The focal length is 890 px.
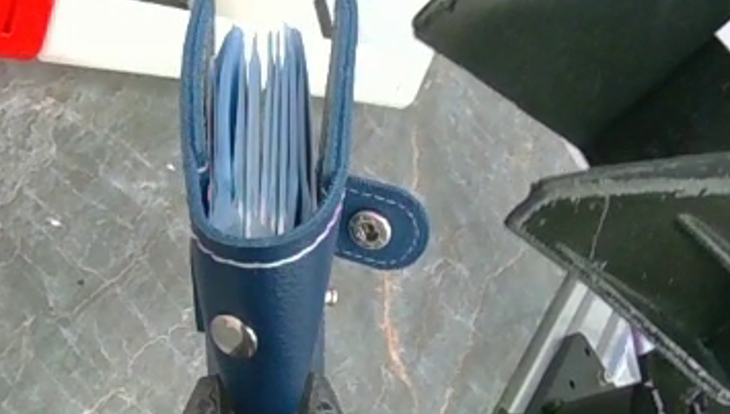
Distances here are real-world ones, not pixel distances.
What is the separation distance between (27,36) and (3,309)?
10.1cm

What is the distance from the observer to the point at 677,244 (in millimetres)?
199

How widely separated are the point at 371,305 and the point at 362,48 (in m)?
0.135

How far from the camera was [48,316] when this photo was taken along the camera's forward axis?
32.1 cm

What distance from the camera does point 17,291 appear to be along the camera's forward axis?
31.6cm

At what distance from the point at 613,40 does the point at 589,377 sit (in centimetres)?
38.2

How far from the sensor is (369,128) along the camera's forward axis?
1.762 feet

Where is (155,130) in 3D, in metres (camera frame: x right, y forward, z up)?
(-0.096, 0.403, 0.034)

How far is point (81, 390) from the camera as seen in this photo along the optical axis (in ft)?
1.046

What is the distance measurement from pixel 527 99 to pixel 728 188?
8.5cm

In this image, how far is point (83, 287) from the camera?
1.110 feet

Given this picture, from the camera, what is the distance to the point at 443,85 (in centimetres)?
62.8

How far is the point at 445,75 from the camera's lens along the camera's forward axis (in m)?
0.634

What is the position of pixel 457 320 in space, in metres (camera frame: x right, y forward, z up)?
(0.053, 0.525, -0.067)

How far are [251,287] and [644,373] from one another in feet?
1.450

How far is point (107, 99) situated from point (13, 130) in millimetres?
54

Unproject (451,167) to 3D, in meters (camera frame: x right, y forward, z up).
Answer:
(0.054, 0.590, 0.024)

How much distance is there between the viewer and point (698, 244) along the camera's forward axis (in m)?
0.200
